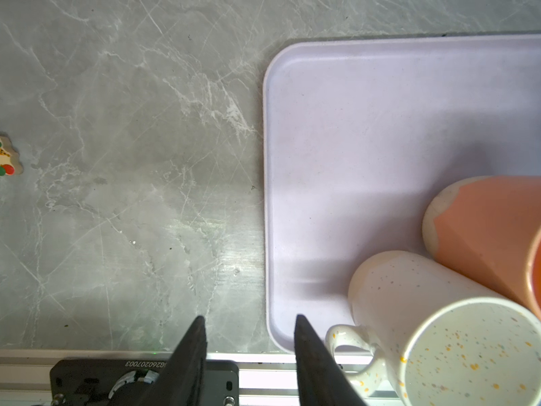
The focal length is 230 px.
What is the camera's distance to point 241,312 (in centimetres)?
23.5

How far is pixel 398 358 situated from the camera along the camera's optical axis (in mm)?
145

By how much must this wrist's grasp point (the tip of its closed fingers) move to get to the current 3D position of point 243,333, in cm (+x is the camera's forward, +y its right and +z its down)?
(14.3, -2.1, 7.8)

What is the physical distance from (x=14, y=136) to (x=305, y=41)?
284mm

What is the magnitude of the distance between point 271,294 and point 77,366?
21.5 centimetres

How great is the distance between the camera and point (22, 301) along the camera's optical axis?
21.6 centimetres

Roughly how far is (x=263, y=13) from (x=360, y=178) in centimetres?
16.3

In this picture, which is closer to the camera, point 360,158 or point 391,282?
point 391,282

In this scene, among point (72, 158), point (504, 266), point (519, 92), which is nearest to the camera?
point (504, 266)

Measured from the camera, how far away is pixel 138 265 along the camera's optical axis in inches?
8.67

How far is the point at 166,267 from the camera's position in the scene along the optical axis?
223 millimetres

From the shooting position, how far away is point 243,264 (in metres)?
0.228

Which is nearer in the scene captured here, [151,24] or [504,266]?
[504,266]

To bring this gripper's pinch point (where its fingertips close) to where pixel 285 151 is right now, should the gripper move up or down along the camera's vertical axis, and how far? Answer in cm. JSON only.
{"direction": "up", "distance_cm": 9.4}

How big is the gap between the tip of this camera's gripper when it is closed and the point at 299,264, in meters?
0.138

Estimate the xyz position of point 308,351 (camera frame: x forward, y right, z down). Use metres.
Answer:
(0.076, 0.012, 0.045)

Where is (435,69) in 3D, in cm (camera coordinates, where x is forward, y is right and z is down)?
(21.3, 14.5, -11.1)

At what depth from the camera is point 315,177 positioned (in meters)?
0.219

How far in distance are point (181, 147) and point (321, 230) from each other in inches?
6.04

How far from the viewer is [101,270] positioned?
21.8cm

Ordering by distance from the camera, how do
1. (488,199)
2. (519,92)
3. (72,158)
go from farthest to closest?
(519,92), (72,158), (488,199)

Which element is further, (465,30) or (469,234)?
(465,30)

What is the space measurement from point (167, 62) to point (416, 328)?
0.265m

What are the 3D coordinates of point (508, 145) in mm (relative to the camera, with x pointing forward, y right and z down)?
(229, 217, -50)

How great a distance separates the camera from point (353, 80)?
209 millimetres

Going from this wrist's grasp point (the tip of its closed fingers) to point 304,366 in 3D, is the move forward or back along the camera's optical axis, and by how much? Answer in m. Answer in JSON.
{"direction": "back", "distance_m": 0.020}

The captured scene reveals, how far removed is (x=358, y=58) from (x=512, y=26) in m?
0.137
